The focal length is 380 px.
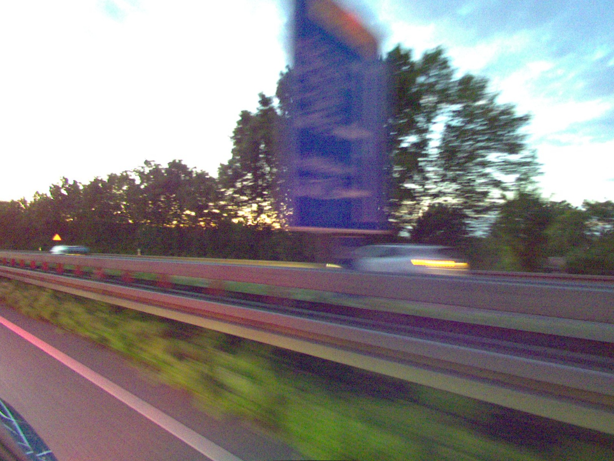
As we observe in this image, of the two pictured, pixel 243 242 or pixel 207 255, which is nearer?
pixel 243 242

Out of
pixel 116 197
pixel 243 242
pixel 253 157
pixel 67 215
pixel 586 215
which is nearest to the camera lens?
pixel 253 157

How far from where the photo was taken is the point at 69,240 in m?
53.9

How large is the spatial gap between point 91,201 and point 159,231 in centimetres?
1411

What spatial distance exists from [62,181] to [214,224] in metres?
35.5

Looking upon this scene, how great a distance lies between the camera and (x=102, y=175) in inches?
1779

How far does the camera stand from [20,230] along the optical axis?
227ft

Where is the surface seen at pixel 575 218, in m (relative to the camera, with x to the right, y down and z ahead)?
(33.84, -1.45, 47.38)

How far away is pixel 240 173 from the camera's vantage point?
1012 inches

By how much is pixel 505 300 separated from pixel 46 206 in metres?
63.8

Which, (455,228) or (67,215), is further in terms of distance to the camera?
(67,215)

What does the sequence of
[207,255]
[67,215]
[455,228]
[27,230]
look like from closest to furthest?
[455,228], [207,255], [67,215], [27,230]

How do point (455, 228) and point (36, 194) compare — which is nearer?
point (455, 228)

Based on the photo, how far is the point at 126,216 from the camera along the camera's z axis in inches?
1739

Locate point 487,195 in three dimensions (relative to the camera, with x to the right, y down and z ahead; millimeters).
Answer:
(7158, -1346, 14989)

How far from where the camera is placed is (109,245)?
5116cm

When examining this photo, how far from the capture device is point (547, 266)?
26.6 m

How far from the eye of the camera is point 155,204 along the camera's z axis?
3576cm

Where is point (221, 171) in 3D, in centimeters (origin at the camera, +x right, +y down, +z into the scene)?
(-608, -410, 2748)

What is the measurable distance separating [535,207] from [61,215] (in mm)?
52823

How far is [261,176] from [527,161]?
584 inches

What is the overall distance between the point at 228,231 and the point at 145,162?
536 inches

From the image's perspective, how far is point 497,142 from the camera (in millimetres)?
18201
